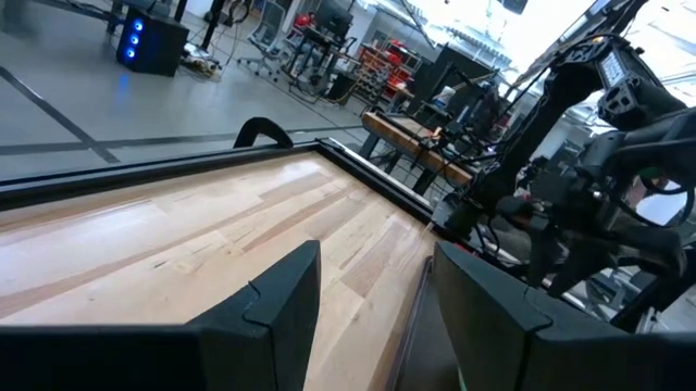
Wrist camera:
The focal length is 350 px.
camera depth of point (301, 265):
8.6 centimeters.
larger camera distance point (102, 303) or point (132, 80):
Point (132, 80).
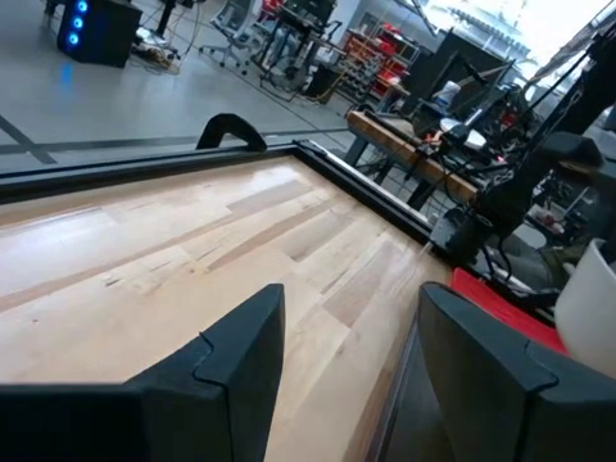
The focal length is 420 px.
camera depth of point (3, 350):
23.8 centimeters.
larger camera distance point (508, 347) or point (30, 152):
Point (30, 152).
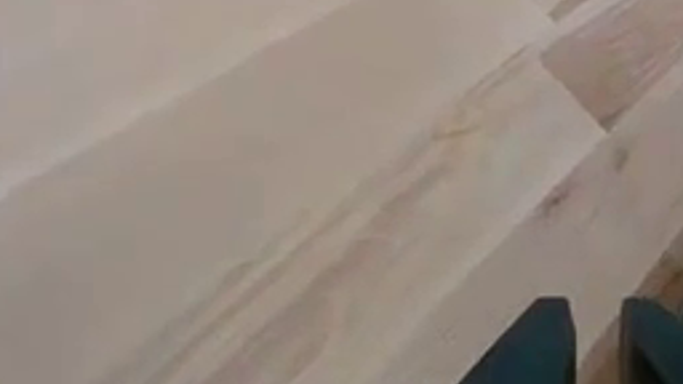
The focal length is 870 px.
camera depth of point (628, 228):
28.8 centimeters.
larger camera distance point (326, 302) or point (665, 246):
Point (665, 246).
